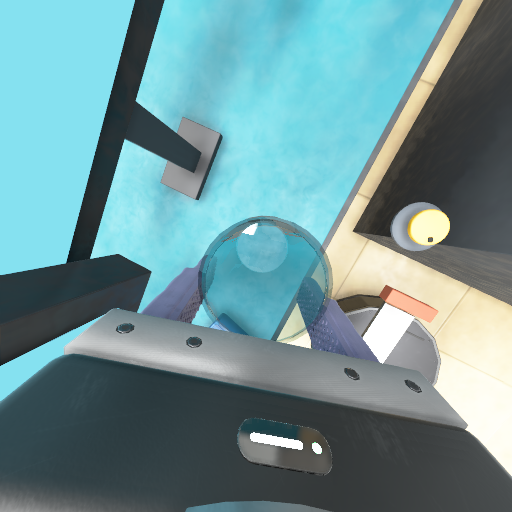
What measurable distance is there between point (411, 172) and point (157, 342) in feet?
3.501

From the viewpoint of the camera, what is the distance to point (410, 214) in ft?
1.407

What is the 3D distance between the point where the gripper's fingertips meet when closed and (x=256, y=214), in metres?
0.349

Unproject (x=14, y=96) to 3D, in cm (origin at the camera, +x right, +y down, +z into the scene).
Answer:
(-18.7, -12.4, 16.4)

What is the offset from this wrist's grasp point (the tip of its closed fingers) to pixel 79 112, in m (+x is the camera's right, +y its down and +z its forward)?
(-0.176, -0.162, 0.024)

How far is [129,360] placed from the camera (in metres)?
0.053

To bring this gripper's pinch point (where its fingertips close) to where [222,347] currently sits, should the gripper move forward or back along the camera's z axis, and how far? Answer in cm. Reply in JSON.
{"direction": "back", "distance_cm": 12.0}

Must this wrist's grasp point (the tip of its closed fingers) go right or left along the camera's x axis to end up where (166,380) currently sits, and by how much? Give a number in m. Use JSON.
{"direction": "left", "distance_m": 0.023}

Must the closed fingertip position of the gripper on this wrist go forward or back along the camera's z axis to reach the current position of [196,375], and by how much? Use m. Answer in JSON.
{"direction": "back", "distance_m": 0.130}

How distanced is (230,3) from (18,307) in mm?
660

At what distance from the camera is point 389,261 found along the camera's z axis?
120.9cm

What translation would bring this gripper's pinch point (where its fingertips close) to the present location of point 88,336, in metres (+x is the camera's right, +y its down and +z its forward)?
(-0.047, 0.002, -0.127)

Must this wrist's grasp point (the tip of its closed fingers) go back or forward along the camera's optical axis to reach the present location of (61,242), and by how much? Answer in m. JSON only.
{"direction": "forward", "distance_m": 0.068}

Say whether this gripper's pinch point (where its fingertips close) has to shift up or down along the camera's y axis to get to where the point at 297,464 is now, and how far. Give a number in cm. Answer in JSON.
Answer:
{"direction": "down", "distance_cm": 1.8}

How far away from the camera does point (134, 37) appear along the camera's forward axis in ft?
0.783

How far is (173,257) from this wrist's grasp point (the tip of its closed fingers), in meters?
0.441

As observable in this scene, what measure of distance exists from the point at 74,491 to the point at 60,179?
28.5cm

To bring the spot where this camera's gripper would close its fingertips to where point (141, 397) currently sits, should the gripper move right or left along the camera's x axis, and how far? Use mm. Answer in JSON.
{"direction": "left", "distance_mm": 26}

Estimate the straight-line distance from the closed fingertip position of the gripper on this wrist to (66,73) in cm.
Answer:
24.8

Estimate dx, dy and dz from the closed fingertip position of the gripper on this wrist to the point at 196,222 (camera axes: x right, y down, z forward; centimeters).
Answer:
(-15.4, -10.6, 35.5)
